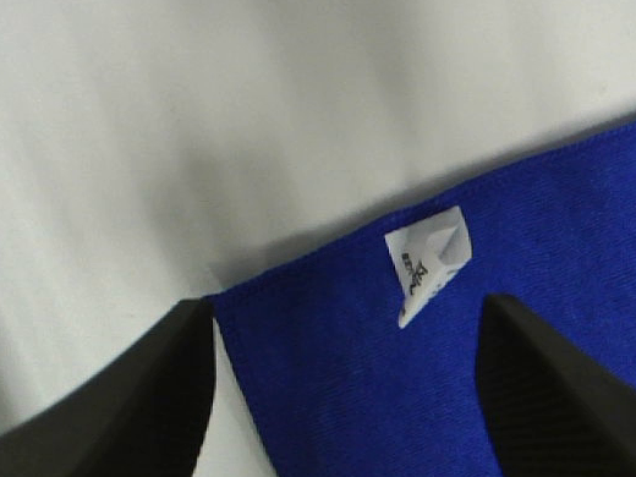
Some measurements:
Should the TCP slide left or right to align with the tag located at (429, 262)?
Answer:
Pretty sure it's right.
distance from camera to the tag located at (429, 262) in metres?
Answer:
Maybe 0.170 m.
